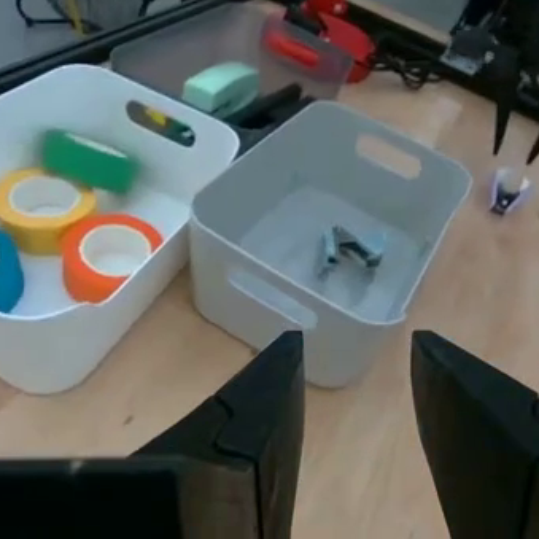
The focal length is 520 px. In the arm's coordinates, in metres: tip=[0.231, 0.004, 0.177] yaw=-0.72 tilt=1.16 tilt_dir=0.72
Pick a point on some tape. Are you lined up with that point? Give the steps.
Tape: pixel (34, 239)
Where the gripper would land if lowered straight down: below the picture
Error right in the picture ≈ -0.137 m
Error up in the picture ≈ 0.171 m
Picture right, in the arm's axes = (cos(yaw), sin(yaw)) = (cos(-0.72), sin(-0.72)) = (0.752, -0.659)
Picture up, in the arm's axes = (-sin(yaw), cos(yaw)) = (0.659, 0.752)
Move = error right × picture right + error up × picture up = -0.137 × (0.752, -0.659) + 0.171 × (0.659, 0.752) = (0.010, 0.219) m
Target = tip + move = (0.231, 0.004) + (0.010, 0.219) = (0.241, 0.223) m
Length of the move = √(0.010² + 0.219²) = 0.219 m
Lined up (within 0.02 m)? 0.219 ≥ 0.02, so no
